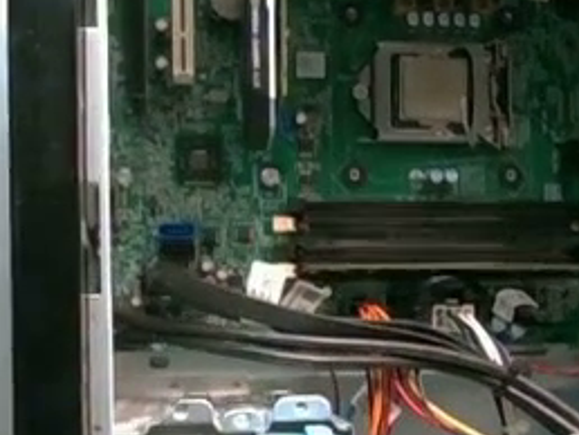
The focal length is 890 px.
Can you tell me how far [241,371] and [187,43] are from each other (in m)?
0.147

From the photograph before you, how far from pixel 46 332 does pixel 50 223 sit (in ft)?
0.099

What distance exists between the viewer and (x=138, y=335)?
1.178 feet

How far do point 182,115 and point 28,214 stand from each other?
17.5 centimetres

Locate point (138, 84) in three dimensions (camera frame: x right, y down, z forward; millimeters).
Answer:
(-68, -59, 409)

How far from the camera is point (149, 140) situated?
407 mm

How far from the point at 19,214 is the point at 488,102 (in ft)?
0.818

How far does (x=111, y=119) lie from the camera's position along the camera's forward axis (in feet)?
1.335

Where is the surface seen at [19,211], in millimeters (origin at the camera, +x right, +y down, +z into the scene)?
(-74, -1, 243)

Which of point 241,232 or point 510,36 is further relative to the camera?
point 510,36

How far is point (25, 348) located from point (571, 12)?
0.315 meters

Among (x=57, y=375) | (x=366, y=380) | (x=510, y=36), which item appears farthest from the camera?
(x=510, y=36)

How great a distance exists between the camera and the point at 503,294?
15.73 inches

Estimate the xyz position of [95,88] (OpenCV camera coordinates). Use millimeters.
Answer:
(-55, -36, 258)

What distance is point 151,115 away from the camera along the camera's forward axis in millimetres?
409

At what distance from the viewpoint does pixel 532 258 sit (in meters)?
0.407

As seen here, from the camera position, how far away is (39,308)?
240 millimetres

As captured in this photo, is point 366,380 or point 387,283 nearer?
point 366,380

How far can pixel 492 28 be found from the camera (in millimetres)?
430

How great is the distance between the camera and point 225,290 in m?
0.336

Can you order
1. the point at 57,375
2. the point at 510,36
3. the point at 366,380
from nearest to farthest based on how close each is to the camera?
the point at 57,375 → the point at 366,380 → the point at 510,36

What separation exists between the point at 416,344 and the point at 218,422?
0.367ft
